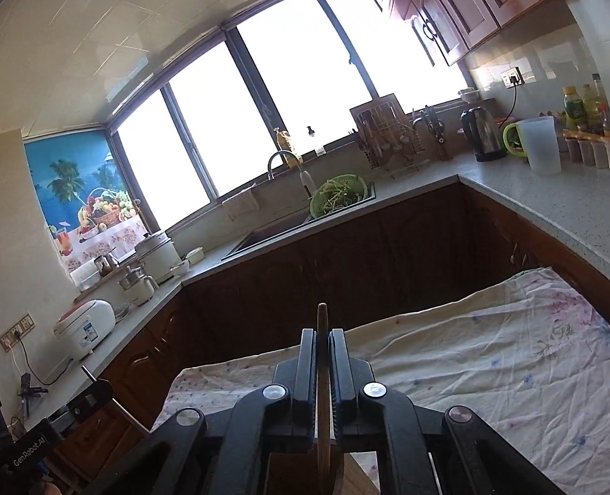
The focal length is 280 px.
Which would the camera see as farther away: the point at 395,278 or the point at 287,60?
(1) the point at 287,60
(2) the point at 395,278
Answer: 1
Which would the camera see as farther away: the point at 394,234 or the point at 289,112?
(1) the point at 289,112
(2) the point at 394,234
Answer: 1
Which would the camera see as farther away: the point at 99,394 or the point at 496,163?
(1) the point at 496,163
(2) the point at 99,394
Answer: 1
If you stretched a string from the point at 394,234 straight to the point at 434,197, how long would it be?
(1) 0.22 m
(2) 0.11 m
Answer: 1
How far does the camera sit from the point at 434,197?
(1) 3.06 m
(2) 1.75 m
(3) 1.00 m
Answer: 3
